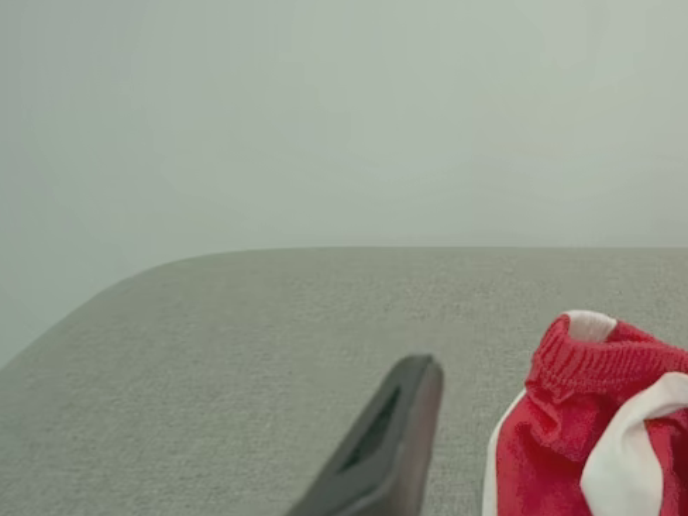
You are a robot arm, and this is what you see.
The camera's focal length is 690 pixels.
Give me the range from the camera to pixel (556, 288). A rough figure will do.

41 centimeters from the camera.

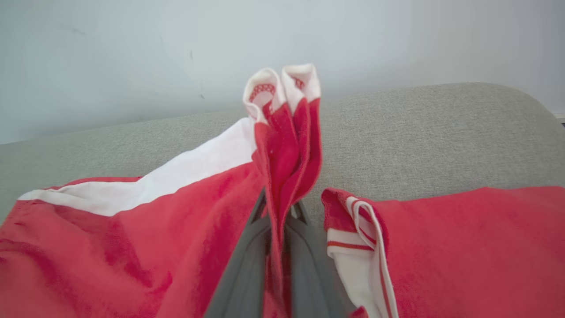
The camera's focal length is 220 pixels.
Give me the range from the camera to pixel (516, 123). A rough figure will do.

19 centimeters from the camera.

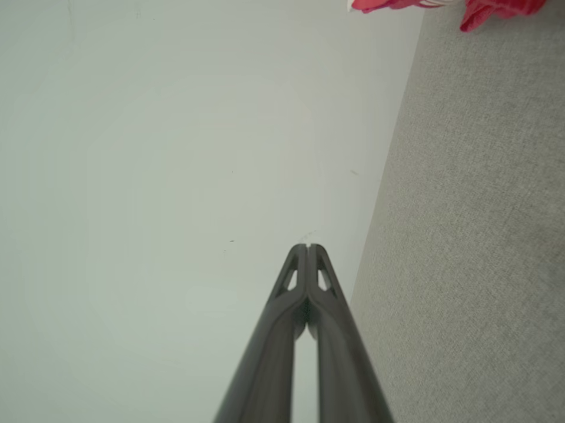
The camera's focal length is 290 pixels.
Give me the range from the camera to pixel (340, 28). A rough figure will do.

49 centimeters from the camera.

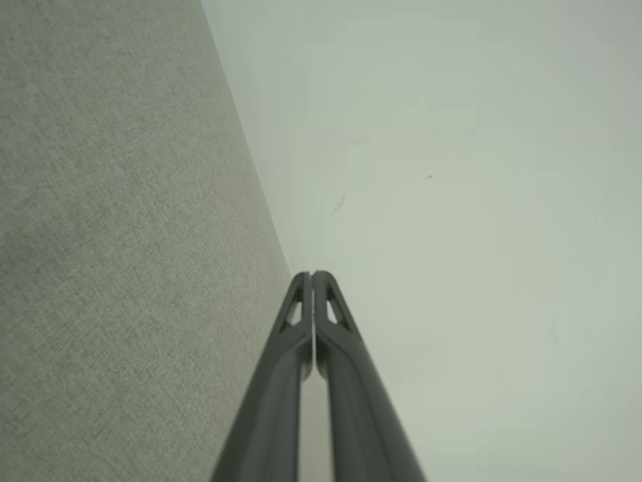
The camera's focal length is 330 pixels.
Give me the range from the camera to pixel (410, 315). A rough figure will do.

76 centimeters from the camera.

